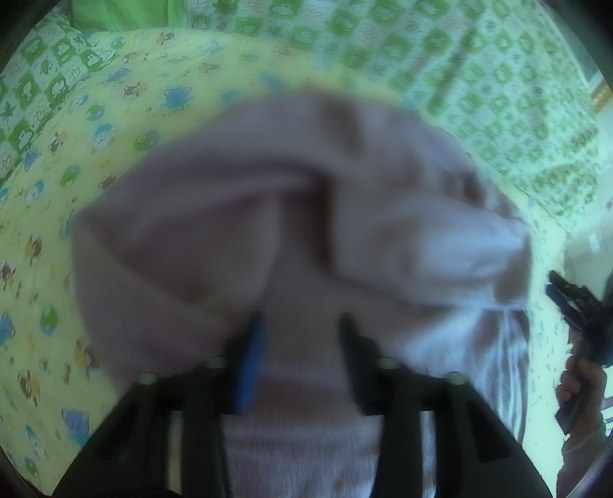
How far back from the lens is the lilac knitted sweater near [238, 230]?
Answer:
Around 145mm.
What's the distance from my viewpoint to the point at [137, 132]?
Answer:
Around 163mm.
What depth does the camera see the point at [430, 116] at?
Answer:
Around 285mm.
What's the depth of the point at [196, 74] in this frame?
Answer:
Around 186mm.
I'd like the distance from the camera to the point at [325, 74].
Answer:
Around 240mm.
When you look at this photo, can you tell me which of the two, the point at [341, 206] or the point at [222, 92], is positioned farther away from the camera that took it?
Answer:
The point at [222, 92].
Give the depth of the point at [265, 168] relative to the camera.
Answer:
Around 153mm.
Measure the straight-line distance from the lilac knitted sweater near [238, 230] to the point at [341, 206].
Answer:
Around 72mm.
